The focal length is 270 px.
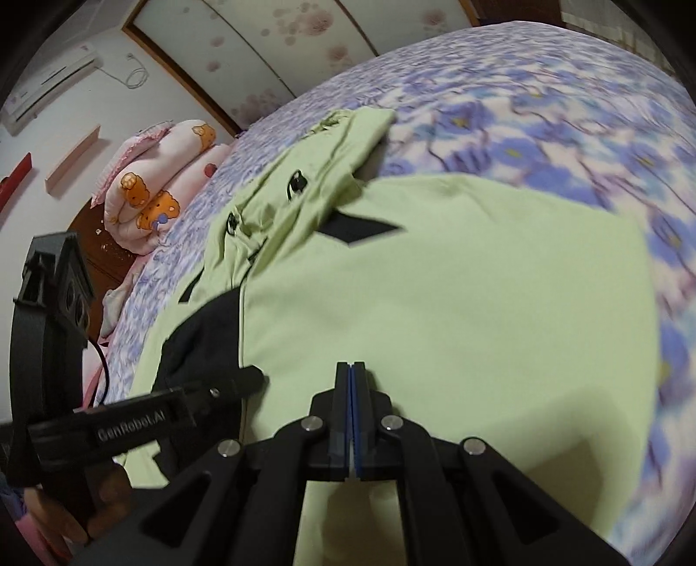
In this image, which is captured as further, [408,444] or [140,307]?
[140,307]

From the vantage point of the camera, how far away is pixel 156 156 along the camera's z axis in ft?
2.538

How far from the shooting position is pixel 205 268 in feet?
0.966

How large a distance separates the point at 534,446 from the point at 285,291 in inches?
6.71

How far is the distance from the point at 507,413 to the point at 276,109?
233.3 cm

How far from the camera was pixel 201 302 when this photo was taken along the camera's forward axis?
0.278 meters

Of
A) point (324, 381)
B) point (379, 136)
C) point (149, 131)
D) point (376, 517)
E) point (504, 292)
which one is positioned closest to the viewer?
point (376, 517)

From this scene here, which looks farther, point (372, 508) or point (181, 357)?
point (181, 357)

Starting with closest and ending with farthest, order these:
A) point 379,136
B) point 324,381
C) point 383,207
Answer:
point 324,381
point 383,207
point 379,136

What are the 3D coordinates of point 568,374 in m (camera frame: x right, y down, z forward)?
(0.085, 0.029, 0.075)

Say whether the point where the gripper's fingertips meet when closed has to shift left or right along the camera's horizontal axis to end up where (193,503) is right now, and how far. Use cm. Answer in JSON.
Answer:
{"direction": "left", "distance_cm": 3.9}

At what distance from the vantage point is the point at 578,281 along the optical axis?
0.299 ft

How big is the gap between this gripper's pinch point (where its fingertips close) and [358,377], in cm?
2.9

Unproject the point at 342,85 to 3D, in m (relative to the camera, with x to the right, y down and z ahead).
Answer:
(-0.023, -0.726, 0.697)

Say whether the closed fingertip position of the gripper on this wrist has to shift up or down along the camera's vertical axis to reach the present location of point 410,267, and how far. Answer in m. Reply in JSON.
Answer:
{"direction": "up", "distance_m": 0.054}

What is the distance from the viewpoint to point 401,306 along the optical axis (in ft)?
0.451

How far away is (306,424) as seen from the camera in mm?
76

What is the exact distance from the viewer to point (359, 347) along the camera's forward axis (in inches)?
5.52

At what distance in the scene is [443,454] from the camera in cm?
6.3

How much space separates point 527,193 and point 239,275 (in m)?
0.261

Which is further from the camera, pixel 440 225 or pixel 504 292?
pixel 440 225

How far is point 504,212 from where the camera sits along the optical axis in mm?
132

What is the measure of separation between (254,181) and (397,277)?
12.29 inches

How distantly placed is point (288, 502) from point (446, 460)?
43mm

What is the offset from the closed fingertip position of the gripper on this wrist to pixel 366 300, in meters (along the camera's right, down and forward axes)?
(0.009, -0.036, 0.022)

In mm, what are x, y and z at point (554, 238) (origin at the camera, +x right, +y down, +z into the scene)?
(109, -32, 108)

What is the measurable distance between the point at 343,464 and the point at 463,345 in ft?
0.245
